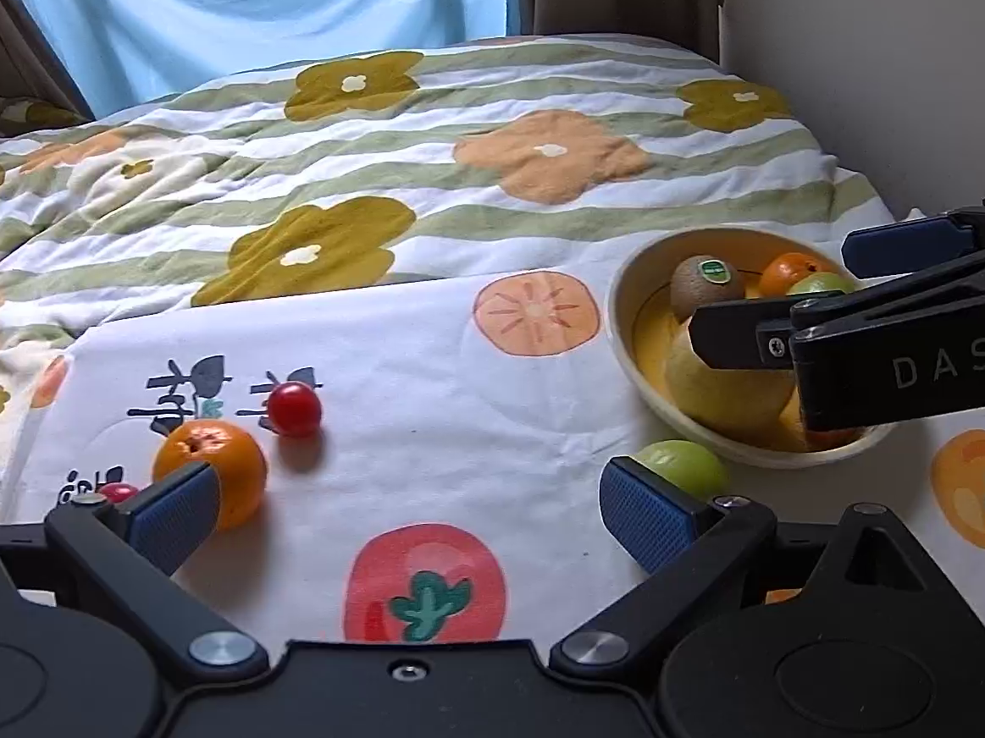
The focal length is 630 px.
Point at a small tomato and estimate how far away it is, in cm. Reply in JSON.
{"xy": [294, 407], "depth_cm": 34.3}
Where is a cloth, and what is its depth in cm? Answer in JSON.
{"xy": [420, 379], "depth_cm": 37.5}
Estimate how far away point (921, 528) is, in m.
0.242
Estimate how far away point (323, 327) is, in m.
0.420
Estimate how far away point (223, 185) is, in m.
0.980
